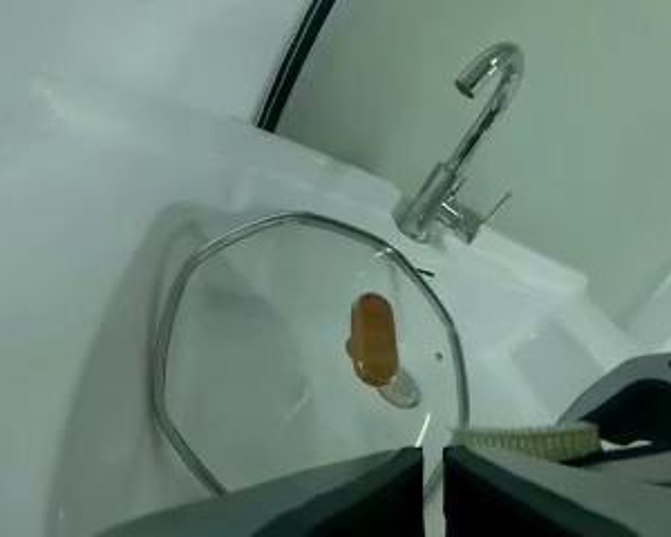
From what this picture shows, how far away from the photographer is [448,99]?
554 mm

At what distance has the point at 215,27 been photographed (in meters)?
0.355

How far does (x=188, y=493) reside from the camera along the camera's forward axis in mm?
198

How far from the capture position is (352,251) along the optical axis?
40.6 cm

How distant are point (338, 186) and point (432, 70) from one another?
0.955 feet

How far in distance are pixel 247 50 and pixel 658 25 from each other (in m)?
0.884

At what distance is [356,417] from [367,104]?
0.489 m

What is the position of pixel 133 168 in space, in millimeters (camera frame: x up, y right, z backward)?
(100, -210, -335)

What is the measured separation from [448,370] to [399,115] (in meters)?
0.440

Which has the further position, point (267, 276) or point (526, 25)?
point (526, 25)

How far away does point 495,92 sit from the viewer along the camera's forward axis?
13.83 inches

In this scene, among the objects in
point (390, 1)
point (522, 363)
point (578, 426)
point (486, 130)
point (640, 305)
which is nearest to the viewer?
point (578, 426)

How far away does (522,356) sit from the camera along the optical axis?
0.533 m

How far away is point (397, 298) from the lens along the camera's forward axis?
444 millimetres

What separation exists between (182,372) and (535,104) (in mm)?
727

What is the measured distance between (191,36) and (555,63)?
632 mm

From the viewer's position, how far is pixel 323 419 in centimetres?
34.1

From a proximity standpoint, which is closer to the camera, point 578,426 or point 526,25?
point 578,426

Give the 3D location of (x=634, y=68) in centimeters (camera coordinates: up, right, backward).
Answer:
(48.7, 64.9, -51.5)

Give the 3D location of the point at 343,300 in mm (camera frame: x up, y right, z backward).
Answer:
(-41, 9, -433)

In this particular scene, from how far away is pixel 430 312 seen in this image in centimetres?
45.2

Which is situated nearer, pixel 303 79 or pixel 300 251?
pixel 300 251

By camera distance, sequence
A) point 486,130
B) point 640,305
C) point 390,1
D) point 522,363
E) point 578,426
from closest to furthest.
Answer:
1. point 578,426
2. point 486,130
3. point 390,1
4. point 522,363
5. point 640,305
